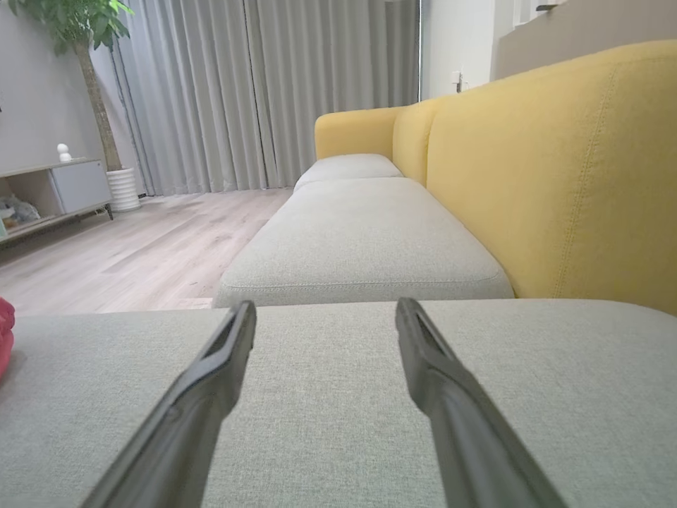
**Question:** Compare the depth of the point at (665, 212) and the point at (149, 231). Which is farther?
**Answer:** point at (149, 231)

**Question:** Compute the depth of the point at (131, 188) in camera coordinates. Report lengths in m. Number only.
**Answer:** 3.07

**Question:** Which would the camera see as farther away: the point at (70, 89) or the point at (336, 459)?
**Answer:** point at (70, 89)

